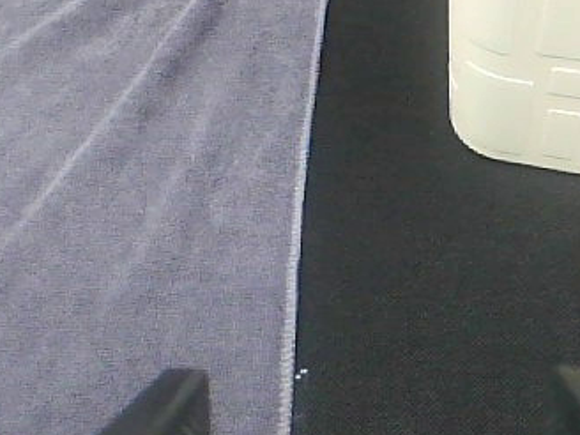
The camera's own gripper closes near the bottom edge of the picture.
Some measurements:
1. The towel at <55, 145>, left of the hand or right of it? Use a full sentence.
To reach the towel at <55, 145>, the hand has to go left.
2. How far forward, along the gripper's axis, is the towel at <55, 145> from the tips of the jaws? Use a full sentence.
Projected onto the approach axis, the distance from the fingertips to the towel at <55, 145> comes to 0.354 m.
